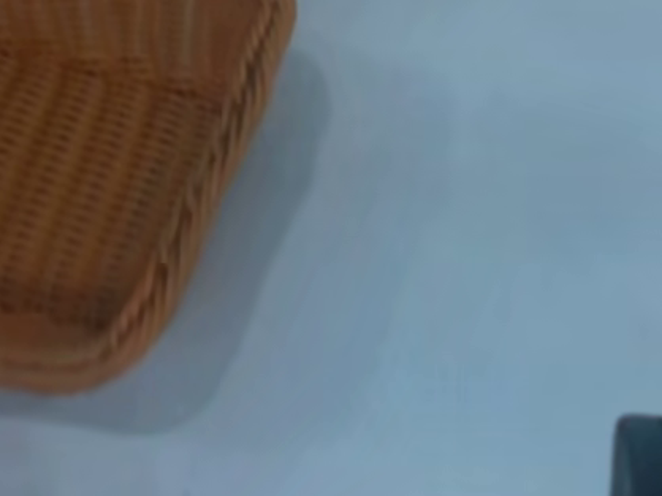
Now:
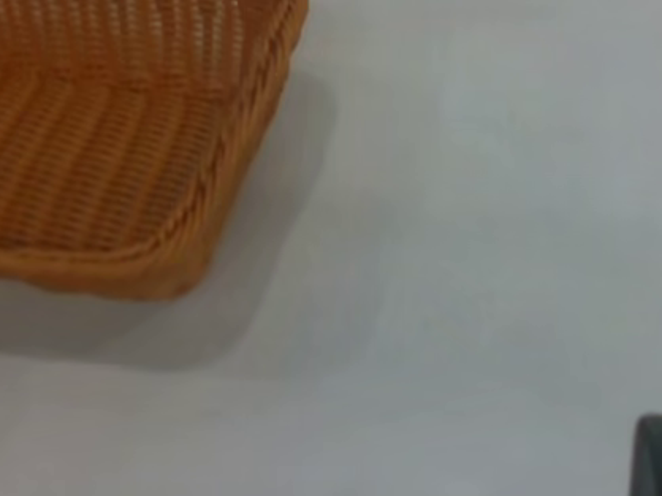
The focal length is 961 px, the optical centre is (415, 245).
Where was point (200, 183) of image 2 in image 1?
[160, 264]
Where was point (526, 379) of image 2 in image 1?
[534, 465]
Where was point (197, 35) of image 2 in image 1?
[162, 21]
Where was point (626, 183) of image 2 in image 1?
[661, 219]
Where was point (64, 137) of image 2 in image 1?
[7, 134]
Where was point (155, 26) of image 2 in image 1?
[112, 6]
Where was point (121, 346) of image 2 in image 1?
[77, 401]
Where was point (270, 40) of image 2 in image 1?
[247, 63]
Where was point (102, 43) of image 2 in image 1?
[49, 18]
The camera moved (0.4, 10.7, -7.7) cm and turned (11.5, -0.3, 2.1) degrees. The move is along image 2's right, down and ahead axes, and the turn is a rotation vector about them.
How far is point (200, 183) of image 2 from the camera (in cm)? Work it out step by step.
Same point in image 1: (160, 264)
Lens distortion: small
With the camera's turn undone = (160, 264) rotated by (-11.5, 0.3, -2.1) degrees = (163, 470)
Parallax in y = 470 − 183 = 287 px
Pixels from centre = 470 − 245 = 225 px
Depth = (focal length × move down − pixels from centre × move ahead) / parallax = (961 × 10.7 − 225 × (-7.7)) / 287 = (10282.7 − (-1732.5)) / 287 = 12015.2 / 287 = 41.9 cm
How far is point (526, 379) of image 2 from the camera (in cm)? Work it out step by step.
Same point in image 1: (534, 465)
Lens distortion: small
With the camera's turn undone = (534, 465) rotated by (-11.5, 0.3, -2.1) degrees = (560, 676)
Parallax in y = 676 − 379 = 297 px
Pixels from centre = 676 − 245 = 431 px
Depth = (focal length × move down − pixels from centre × move ahead) / parallax = (961 × 10.7 − 431 × (-7.7)) / 297 = (10282.7 − (-3318.7)) / 297 = 13601.4 / 297 = 45.8 cm
